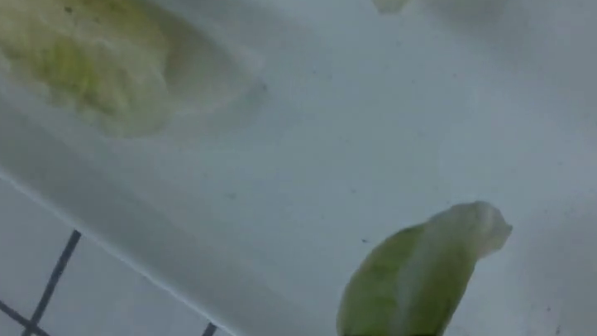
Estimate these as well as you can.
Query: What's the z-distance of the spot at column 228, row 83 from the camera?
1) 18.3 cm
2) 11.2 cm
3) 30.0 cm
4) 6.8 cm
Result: 1)
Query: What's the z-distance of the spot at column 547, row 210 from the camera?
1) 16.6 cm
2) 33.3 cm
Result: 1)
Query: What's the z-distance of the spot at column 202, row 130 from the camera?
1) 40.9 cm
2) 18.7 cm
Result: 2)
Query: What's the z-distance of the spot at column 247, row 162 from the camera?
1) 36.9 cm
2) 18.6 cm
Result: 2)
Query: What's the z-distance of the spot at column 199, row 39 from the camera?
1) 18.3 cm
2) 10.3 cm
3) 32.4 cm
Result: 1)
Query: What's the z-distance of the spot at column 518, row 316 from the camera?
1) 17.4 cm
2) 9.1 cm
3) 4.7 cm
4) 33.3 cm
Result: 1)
